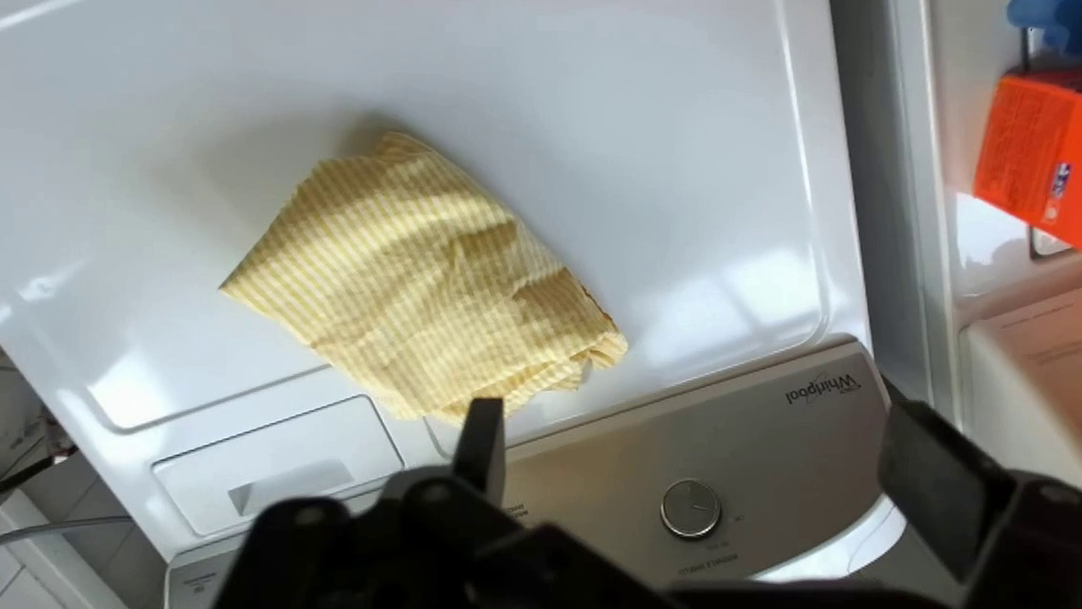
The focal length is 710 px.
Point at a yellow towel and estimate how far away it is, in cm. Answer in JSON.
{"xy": [400, 270], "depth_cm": 53.4}
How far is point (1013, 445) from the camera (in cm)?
61.8
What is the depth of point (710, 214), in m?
0.595
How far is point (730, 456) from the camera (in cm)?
61.6
